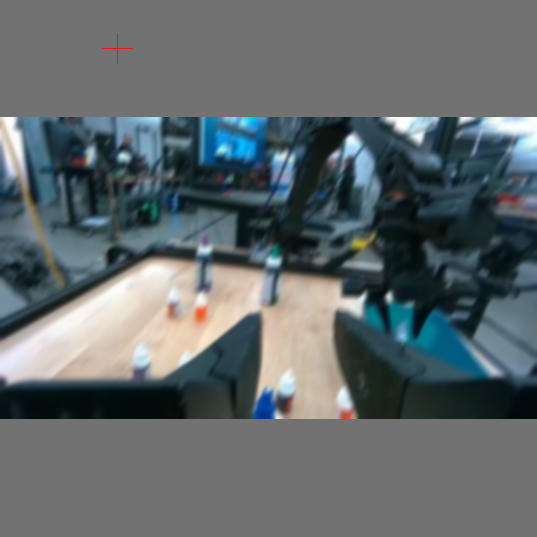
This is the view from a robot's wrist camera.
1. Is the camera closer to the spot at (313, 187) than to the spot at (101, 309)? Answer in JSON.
{"result": false}
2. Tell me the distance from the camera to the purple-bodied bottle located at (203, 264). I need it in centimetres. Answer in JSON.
{"result_cm": 57.8}
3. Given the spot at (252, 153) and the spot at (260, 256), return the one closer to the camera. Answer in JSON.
{"result": "spot at (260, 256)"}
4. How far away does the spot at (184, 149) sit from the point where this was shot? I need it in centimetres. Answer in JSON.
{"result_cm": 399.5}
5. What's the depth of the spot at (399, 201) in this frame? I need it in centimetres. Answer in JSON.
{"result_cm": 35.6}
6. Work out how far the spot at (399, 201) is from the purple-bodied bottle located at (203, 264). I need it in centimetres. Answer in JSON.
{"result_cm": 39.1}
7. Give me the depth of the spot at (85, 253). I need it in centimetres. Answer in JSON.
{"result_cm": 274.8}
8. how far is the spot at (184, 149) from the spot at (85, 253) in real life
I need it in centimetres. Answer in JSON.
{"result_cm": 213.4}
